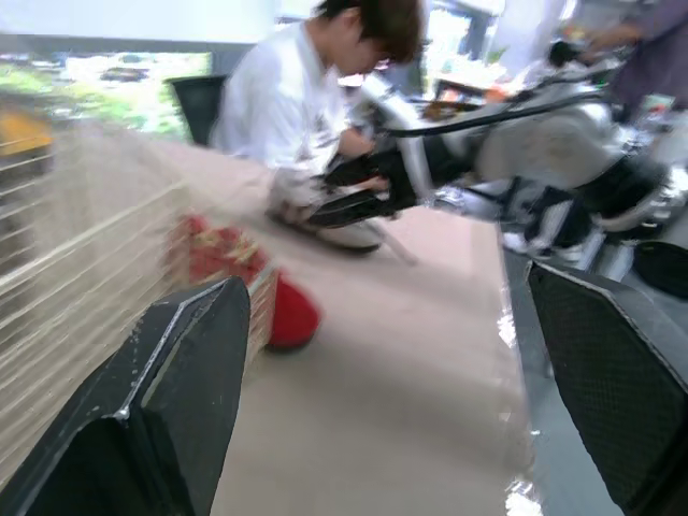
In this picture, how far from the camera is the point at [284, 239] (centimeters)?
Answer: 49.8 centimeters
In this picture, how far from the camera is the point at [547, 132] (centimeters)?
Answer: 30.7 centimeters
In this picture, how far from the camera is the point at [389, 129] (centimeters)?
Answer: 33.2 centimeters
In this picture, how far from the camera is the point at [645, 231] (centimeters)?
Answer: 32.1 centimeters
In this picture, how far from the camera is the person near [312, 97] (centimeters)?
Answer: 89.4 centimeters
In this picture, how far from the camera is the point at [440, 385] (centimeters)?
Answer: 33.7 centimeters
